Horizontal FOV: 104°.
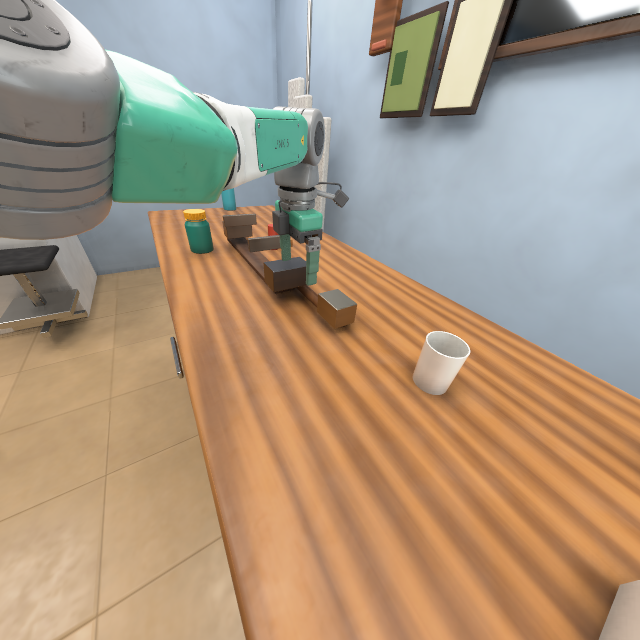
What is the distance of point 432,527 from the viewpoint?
27.2 cm

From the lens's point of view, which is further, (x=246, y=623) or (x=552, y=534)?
(x=552, y=534)

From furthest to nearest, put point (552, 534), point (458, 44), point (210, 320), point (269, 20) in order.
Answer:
point (269, 20) → point (458, 44) → point (210, 320) → point (552, 534)

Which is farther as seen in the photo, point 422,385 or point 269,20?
point 269,20

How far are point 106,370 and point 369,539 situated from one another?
1837mm

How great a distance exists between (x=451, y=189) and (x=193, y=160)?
1456mm

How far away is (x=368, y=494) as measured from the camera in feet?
0.964

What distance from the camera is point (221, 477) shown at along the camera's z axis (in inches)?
11.74

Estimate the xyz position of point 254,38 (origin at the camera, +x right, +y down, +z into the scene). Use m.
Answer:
(-0.572, -2.459, 2.162)

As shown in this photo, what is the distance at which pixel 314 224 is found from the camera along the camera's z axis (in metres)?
0.432

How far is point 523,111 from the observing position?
0.977 metres

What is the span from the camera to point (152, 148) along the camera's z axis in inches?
6.27

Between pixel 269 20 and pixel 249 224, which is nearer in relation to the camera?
pixel 249 224

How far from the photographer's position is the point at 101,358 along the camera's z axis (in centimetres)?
157.9

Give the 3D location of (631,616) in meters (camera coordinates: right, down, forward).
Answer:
(0.260, 0.248, 0.207)

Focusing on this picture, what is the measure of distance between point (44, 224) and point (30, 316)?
6.716ft

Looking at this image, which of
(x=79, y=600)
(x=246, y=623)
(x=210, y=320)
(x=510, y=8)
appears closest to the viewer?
(x=246, y=623)

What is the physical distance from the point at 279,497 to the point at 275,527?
0.090ft

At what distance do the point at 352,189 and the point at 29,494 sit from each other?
2.381m

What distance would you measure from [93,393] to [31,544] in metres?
0.676

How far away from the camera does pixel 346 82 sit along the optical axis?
1684mm

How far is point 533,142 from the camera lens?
0.975 m

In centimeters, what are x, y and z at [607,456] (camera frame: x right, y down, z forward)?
(41.0, 19.4, 35.2)
